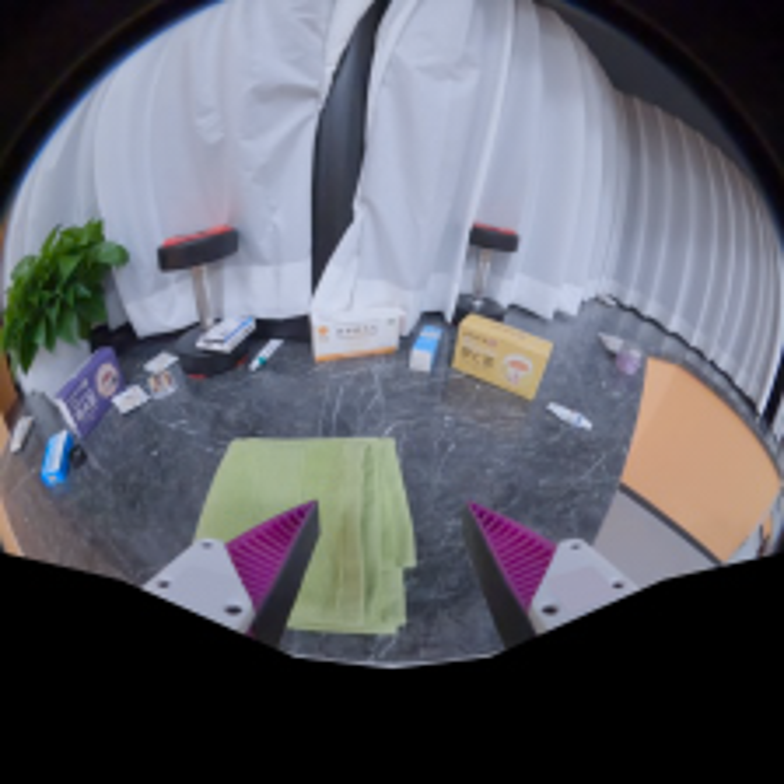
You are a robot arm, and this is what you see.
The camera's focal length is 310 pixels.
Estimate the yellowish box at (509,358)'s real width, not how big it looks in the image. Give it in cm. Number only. 10.3
